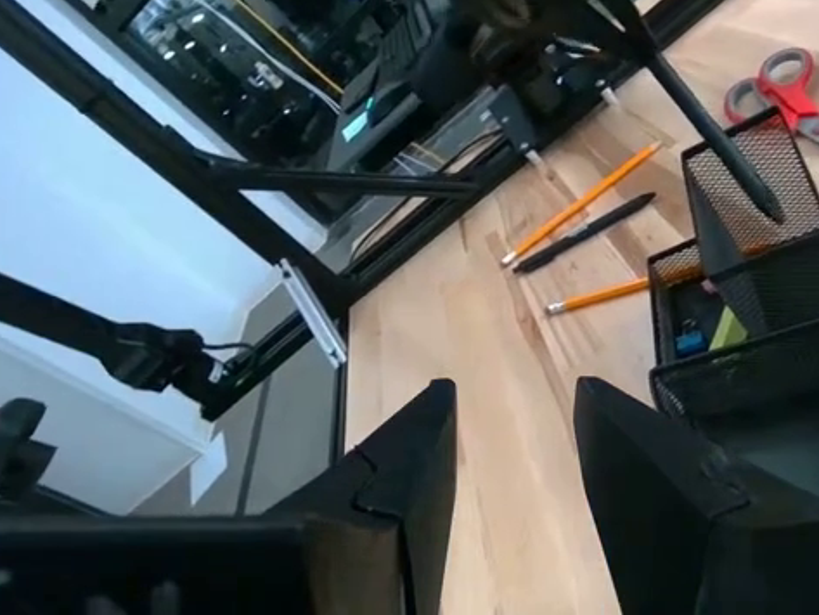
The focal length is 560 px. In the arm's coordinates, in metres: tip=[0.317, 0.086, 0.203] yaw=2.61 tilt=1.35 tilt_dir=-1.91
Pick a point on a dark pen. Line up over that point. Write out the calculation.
Dark pen: at (638, 205)
Going straight down, the gripper lands: below the picture
Error right in the picture ≈ 0.012 m
Error up in the picture ≈ 0.357 m
Picture right, in the arm's axes = (cos(yaw), sin(yaw)) = (cos(2.61), sin(2.61)) = (-0.862, 0.507)
Picture up, in the arm's axes = (-sin(yaw), cos(yaw)) = (-0.507, -0.862)
Move = error right × picture right + error up × picture up = 0.012 × (-0.862, 0.507) + 0.357 × (-0.507, -0.862) = (-0.191, -0.302) m
New position = tip + move = (0.317, 0.086) + (-0.191, -0.302) = (0.126, -0.216) m
Distance to move = √((-0.191)² + (-0.302)²) = 0.357 m
Lined up to begin with (within 0.02 m)? 0.357 ≥ 0.02, so no
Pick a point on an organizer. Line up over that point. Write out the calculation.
Organizer: at (795, 395)
Going straight down, the gripper lands: below the picture
Error right in the picture ≈ 0.037 m
Error up in the picture ≈ 0.128 m
Picture right, in the arm's axes = (cos(yaw), sin(yaw)) = (cos(2.61), sin(2.61)) = (-0.862, 0.507)
Picture up, in the arm's axes = (-sin(yaw), cos(yaw)) = (-0.507, -0.862)
Move = error right × picture right + error up × picture up = 0.037 × (-0.862, 0.507) + 0.128 × (-0.507, -0.862) = (-0.097, -0.092) m
New position = tip + move = (0.317, 0.086) + (-0.097, -0.092) = (0.220, -0.006) m
Distance to move = √((-0.097)² + (-0.092)²) = 0.134 m
Lined up to begin with (within 0.02 m)? 0.134 ≥ 0.02, so no
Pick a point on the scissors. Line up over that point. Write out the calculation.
Scissors: at (776, 87)
Going straight down, the gripper lands: below the picture
Error right in the picture ≈ 0.146 m
Error up in the picture ≈ 0.379 m
Picture right, in the arm's axes = (cos(yaw), sin(yaw)) = (cos(2.61), sin(2.61)) = (-0.862, 0.507)
Picture up, in the arm's axes = (-sin(yaw), cos(yaw)) = (-0.507, -0.862)
Move = error right × picture right + error up × picture up = 0.146 × (-0.862, 0.507) + 0.379 × (-0.507, -0.862) = (-0.318, -0.253) m
New position = tip + move = (0.317, 0.086) + (-0.318, -0.253) = (-0.001, -0.167) m
Distance to move = √((-0.318)² + (-0.253)²) = 0.406 m
Lined up to begin with (within 0.02 m)? 0.406 ≥ 0.02, so no
